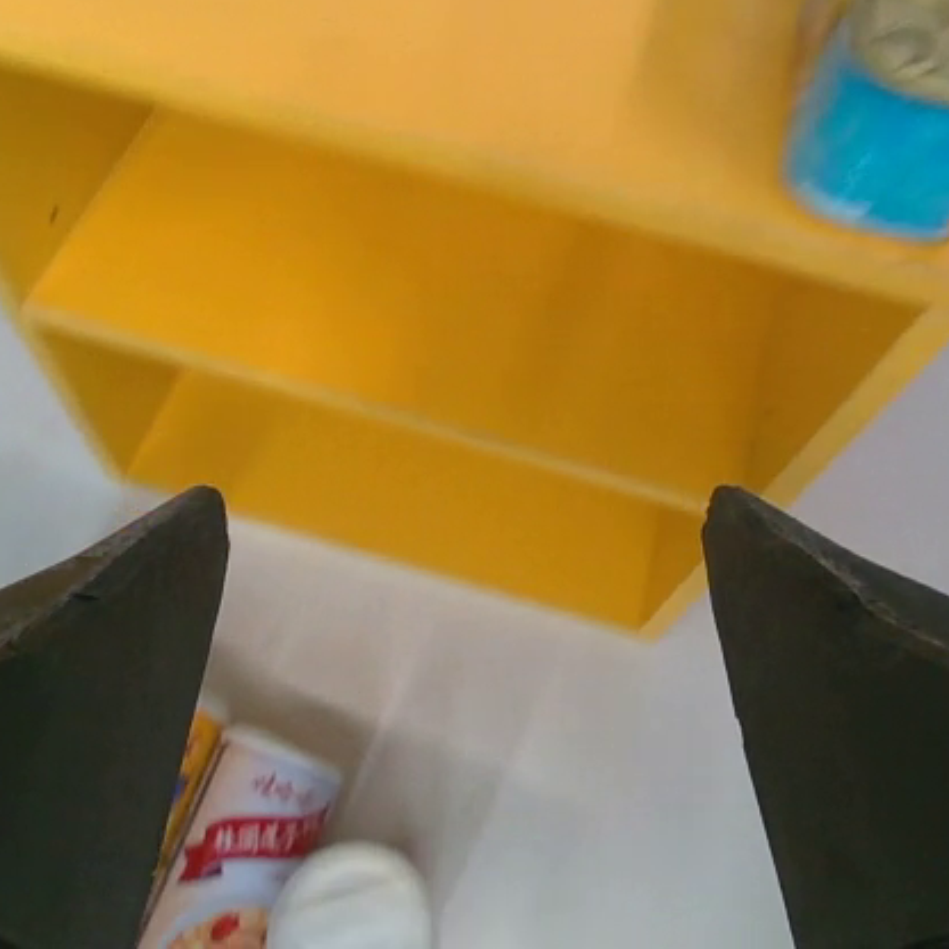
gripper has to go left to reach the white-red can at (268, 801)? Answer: Yes
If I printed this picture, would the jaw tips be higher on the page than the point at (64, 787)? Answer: Yes.
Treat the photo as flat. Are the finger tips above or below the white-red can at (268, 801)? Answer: In the photo, the finger tips are above the white-red can at (268, 801).
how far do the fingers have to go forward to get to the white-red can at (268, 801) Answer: Still 1.3 inches.
